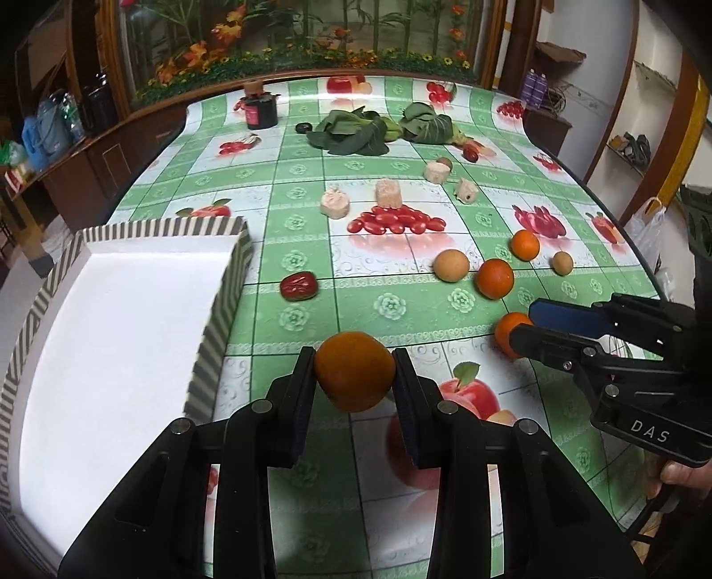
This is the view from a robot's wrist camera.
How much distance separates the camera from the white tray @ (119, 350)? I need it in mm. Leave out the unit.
152
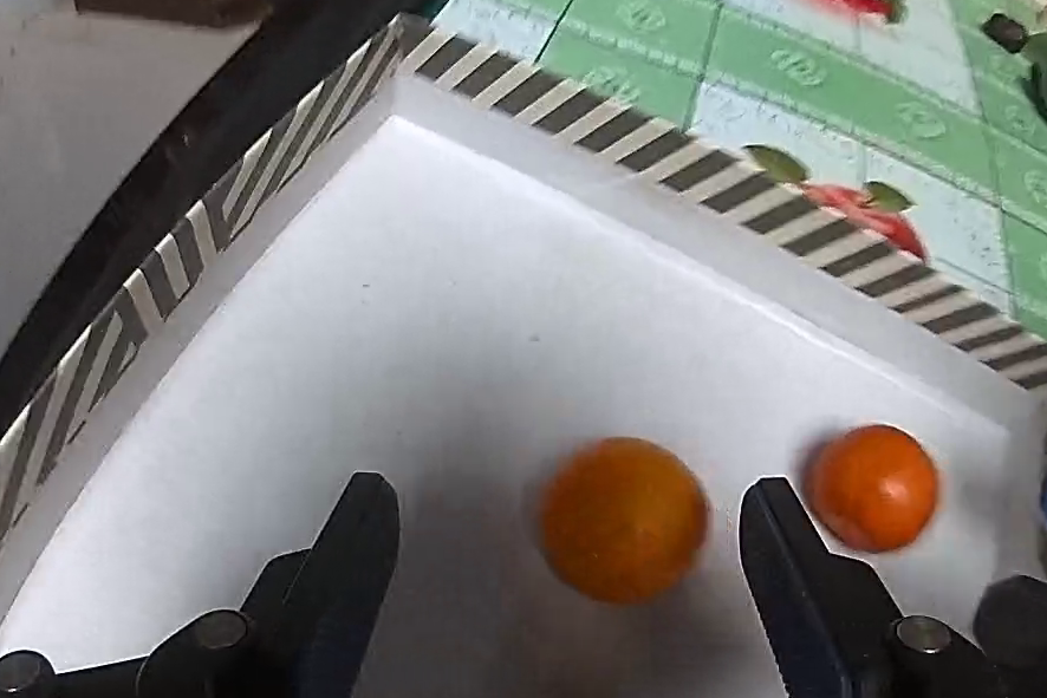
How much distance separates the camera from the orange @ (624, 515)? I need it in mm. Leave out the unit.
140
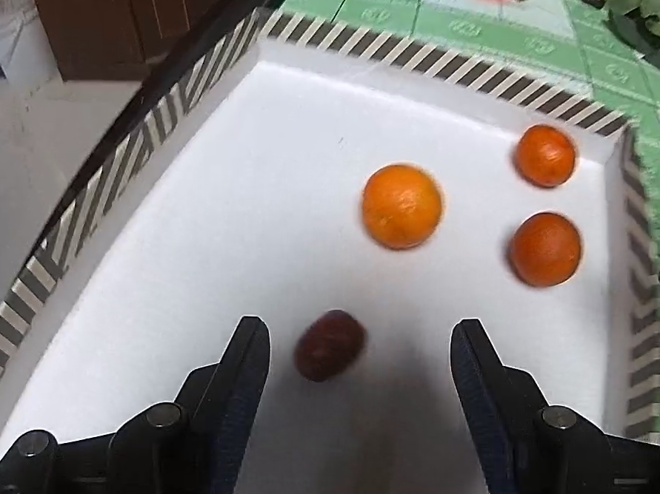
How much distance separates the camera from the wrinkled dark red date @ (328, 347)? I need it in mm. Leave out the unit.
153
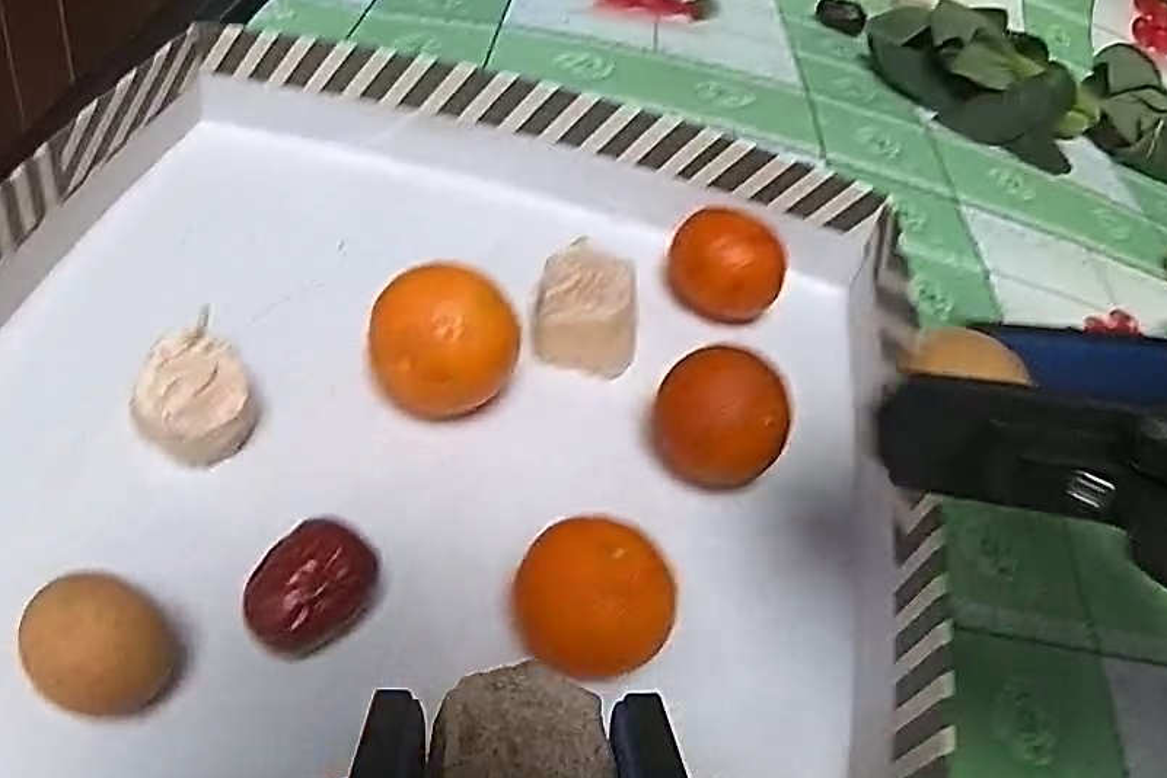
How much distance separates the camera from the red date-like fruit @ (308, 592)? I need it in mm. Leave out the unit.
160
